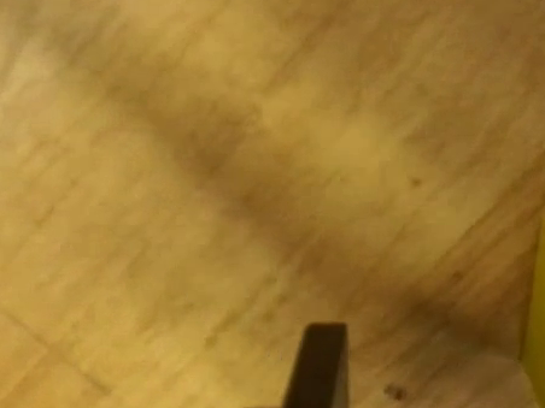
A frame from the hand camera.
Out of the spot at (x=502, y=225) and the spot at (x=302, y=385), closest to the camera is the spot at (x=302, y=385).
Seen from the camera, the spot at (x=525, y=41) lies at a depth of 0.161 m.
Measured from the camera, the spot at (x=235, y=9) is 0.167 m away.
